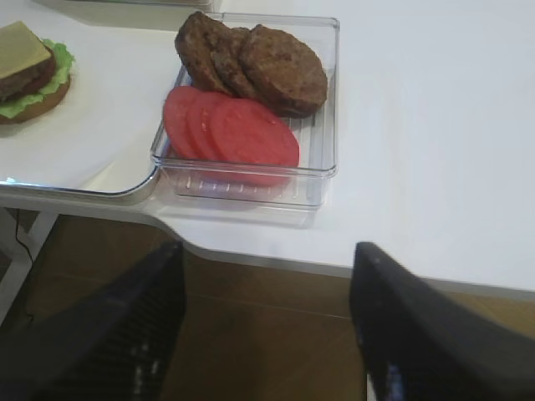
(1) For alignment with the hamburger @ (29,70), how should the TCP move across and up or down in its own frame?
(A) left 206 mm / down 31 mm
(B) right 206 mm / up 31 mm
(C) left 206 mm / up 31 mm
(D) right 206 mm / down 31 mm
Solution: (C)
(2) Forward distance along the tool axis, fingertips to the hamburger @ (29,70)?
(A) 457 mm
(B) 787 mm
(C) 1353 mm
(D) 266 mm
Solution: (D)
